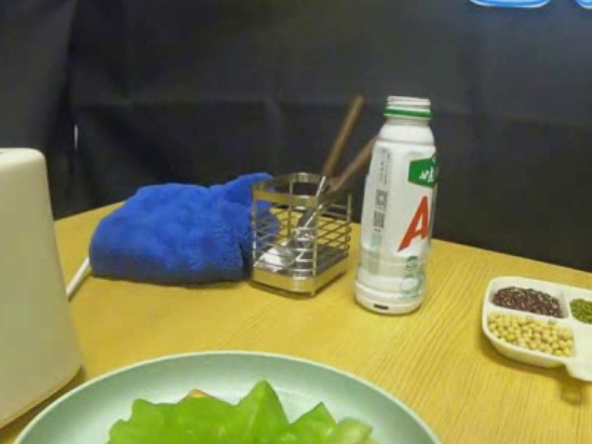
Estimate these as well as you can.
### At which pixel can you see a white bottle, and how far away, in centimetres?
(397, 210), 37.9 centimeters

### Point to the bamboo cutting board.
bamboo cutting board not visible

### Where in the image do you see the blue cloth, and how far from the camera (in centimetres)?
(176, 233), 45.0 centimeters

